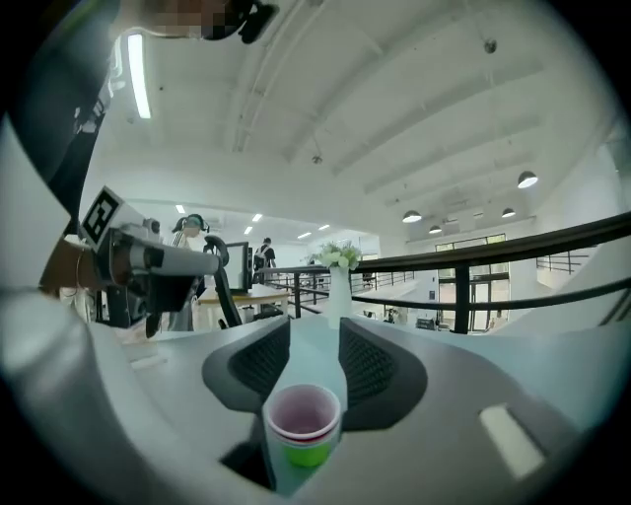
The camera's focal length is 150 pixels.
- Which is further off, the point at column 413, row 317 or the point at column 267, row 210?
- the point at column 413, row 317
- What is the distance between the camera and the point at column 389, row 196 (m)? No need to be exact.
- 5.2 meters
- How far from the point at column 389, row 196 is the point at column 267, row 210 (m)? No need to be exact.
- 4.5 meters
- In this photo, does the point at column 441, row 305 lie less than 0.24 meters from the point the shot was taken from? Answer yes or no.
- no
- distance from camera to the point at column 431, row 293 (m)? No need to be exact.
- 6.0 meters
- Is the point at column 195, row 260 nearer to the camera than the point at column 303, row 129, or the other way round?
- the point at column 195, row 260
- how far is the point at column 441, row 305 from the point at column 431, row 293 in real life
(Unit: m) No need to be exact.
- 7.6 meters
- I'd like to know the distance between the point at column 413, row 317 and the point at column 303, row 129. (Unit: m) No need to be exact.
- 8.2 meters
